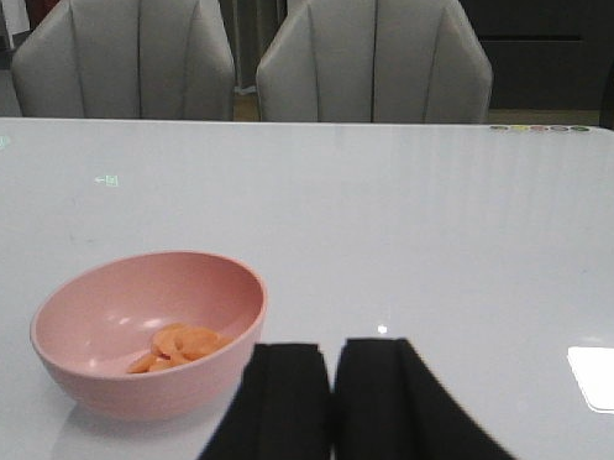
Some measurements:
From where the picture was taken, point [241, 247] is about 56.2 cm away.
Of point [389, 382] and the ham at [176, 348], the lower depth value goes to point [389, 382].
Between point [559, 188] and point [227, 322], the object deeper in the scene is point [559, 188].
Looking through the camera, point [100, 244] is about 57.0 cm away.
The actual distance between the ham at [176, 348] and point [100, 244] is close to 20.7 cm.
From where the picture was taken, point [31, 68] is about 129.5 cm away.
